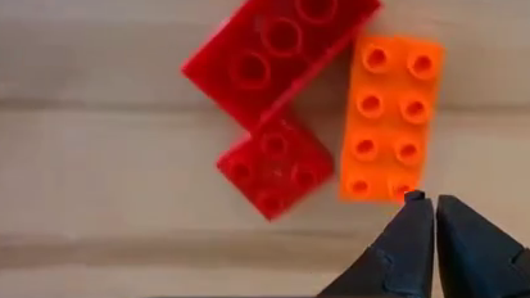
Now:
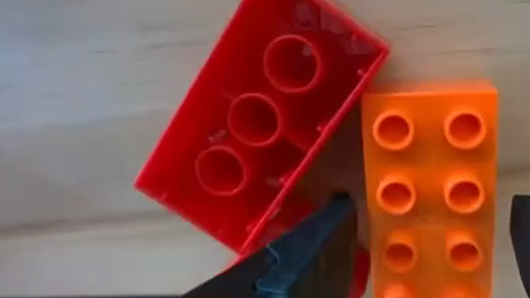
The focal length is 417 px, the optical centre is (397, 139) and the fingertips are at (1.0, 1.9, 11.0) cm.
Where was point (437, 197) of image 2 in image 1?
[397, 110]
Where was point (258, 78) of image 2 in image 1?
[290, 9]
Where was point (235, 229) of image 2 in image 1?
[250, 115]
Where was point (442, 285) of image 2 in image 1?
[389, 173]
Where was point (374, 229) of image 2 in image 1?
[349, 126]
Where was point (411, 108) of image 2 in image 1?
[390, 46]
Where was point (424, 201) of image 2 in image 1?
[388, 111]
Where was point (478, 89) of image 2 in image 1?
[431, 41]
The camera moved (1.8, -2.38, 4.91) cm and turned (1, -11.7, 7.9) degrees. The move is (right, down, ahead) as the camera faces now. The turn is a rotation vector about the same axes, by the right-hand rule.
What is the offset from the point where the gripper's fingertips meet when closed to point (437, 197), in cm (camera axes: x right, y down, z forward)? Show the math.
Same point in image 1: (397, 110)
Lens distortion: small
Without the rotation = (397, 110) rotated by (-1, 11.7, -7.9) degrees = (479, 111)
Parallax in y = 111 - 197 = -86 px
Pixels from centre = 111 - 139 = -28 px
Depth = (focal length × move down - pixels from centre × move ahead) / parallax = (417 × (-2.38) - (-28) × 4.91) / (-86) = (-992.46 - (-137.48)) / (-86) = -854.98 / (-86) = 9.9 cm
Right of the camera = (x - centre x) × depth / focal length = (437 - 397) × 9.9 / 417 = 0.9 cm
Down from the camera = (y - centre y) × depth / focal length = (197 - 139) × 9.9 / 417 = 1.4 cm
Offset = (right, down, depth) - fingertips = (0.9, 1.4, 9.9) - (1.0, 1.9, 11.0) = (-0.1, -0.5, -1.1) cm
If I closed now, would that point be between the fingertips? yes
